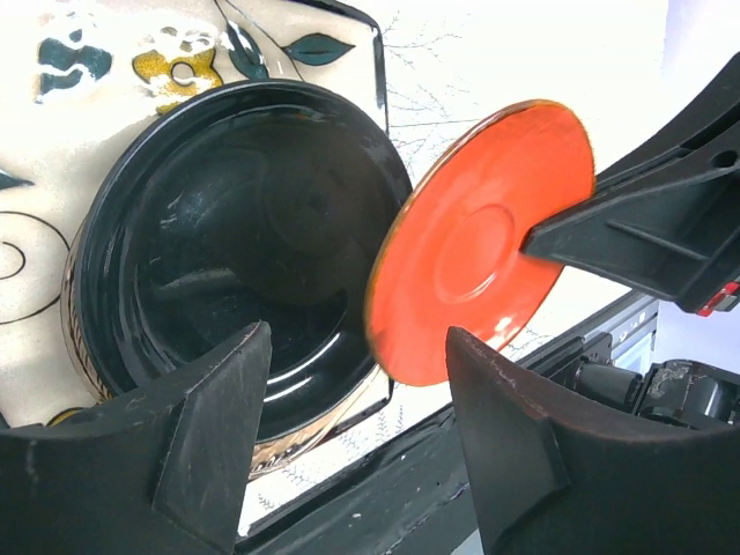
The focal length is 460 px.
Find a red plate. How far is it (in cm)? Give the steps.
Position in the image: (451, 265)
Edges: (389, 374), (571, 113)
Span in the image = √((571 − 389)² + (374 − 113)²) = 318 px
Actual span ≈ 11.1 cm
Distance = focal length × actual span / span in the image = 460 × 11.1 / 318 = 16.1 cm
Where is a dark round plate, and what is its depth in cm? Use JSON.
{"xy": [250, 207], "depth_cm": 18.0}
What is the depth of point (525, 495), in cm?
8.0
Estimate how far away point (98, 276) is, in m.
0.139
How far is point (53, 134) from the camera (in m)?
0.149
